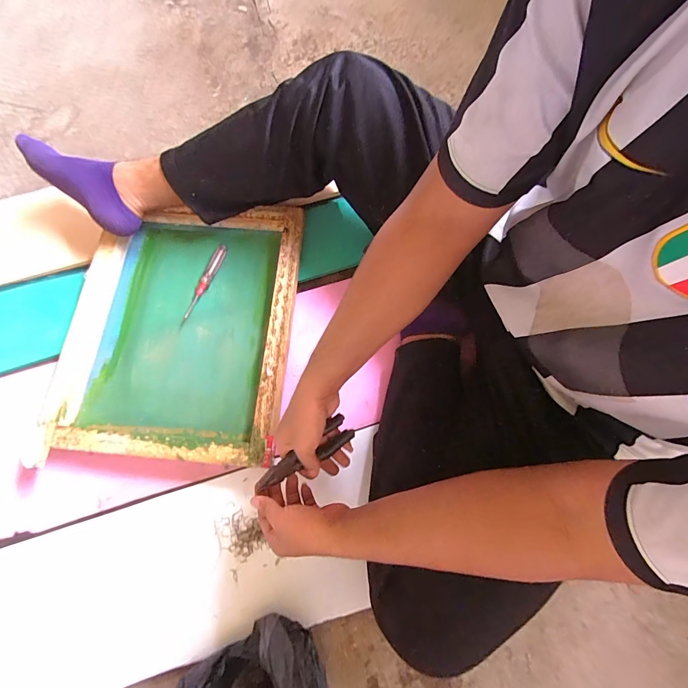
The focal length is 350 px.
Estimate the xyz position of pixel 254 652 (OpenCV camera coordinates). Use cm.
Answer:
(-11.9, 41.2, 47.2)

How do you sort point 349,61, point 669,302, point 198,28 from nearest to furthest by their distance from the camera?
point 669,302 → point 349,61 → point 198,28

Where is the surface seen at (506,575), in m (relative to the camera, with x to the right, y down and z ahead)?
(0.153, 0.217, 0.331)

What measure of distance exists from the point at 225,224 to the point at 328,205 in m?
0.208

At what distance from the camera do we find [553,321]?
1.163 ft

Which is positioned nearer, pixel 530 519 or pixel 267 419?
pixel 530 519

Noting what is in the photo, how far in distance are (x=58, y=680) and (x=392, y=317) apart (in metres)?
0.675

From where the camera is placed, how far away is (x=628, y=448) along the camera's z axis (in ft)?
1.357

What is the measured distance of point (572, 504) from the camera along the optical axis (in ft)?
1.003

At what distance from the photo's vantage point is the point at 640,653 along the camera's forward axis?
51.6 cm

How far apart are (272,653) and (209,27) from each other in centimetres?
121.8

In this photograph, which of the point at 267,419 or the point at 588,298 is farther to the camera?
the point at 267,419

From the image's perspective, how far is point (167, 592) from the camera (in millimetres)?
527

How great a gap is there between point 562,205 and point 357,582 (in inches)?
21.96

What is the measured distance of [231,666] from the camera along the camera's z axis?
467 mm

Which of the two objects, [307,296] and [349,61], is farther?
[307,296]

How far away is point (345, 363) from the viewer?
0.429m

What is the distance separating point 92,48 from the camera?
80.4 centimetres

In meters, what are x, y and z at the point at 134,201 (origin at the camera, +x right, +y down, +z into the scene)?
(-0.367, -0.249, 0.617)

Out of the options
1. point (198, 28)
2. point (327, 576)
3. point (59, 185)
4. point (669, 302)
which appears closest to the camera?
point (669, 302)

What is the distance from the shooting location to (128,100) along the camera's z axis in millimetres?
772

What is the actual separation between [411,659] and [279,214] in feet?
2.243

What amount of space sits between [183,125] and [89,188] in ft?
0.941
